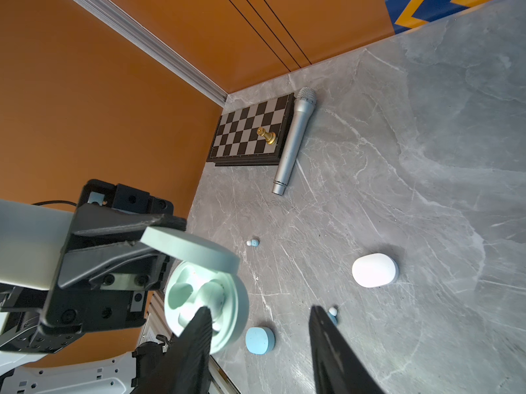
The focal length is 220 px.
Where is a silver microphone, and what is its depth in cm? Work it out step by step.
Pixel: (307, 99)
Endpoints: (275, 193), (310, 88)
Size in the image = sqrt((310 - 275)**2 + (193 - 88)**2) = 111 px
Real size ~ 23.0 cm
Distance = focal length * real size / size in the image = 220 * 23.0 / 111 = 45.6 cm
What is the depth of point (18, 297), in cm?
20.1
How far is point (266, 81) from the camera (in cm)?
69.1
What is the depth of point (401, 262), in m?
0.314
